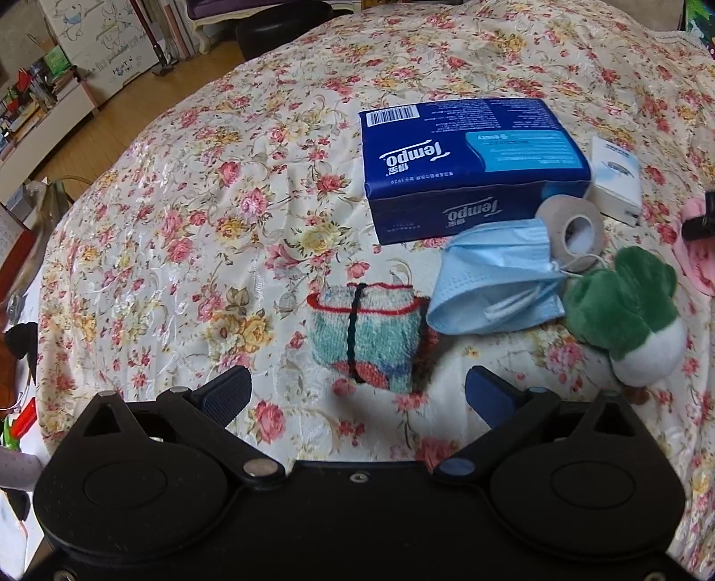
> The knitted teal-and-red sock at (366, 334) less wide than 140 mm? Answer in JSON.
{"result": true}
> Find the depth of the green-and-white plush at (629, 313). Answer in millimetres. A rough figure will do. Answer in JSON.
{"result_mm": 131}
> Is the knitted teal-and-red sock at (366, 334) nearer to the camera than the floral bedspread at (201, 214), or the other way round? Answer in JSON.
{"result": "knitted teal-and-red sock"}
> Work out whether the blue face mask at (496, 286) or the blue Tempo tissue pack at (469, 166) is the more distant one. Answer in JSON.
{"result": "blue Tempo tissue pack"}
